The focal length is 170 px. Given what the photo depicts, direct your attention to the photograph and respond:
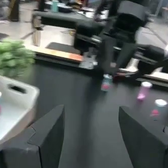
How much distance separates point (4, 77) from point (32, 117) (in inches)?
5.69

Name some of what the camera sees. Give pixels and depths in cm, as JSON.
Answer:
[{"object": "white bin", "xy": [15, 99], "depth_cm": 43.1}]

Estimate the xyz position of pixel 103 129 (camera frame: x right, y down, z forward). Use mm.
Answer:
(50, 119, 437)

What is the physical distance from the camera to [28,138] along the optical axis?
0.063m

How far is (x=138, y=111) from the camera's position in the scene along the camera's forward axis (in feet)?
1.741

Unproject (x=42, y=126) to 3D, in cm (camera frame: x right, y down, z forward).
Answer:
(-1.9, 1.9, 7.4)

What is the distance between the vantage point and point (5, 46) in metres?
0.450

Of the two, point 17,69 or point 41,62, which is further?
point 41,62

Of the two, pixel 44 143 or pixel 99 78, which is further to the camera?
pixel 99 78

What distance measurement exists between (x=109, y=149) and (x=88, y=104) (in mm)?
165

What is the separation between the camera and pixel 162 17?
4.851 metres

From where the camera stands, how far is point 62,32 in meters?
3.730

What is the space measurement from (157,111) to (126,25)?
29.6cm

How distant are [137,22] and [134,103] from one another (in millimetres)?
320

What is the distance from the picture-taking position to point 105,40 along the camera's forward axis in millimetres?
317

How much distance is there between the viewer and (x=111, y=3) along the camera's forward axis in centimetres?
39.5

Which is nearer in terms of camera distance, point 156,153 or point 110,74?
point 156,153

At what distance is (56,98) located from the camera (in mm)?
511
